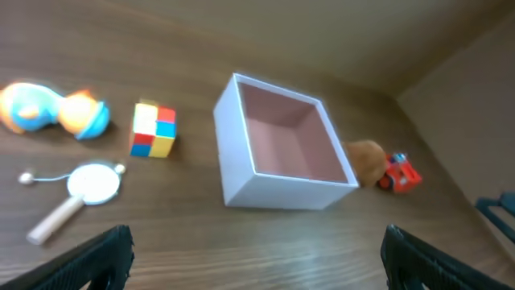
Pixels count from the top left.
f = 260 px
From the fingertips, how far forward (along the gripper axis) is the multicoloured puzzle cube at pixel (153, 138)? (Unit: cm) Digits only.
22.9
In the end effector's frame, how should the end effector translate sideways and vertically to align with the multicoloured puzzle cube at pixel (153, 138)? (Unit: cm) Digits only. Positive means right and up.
[-13.3, -6.4]
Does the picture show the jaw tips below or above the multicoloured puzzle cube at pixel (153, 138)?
below
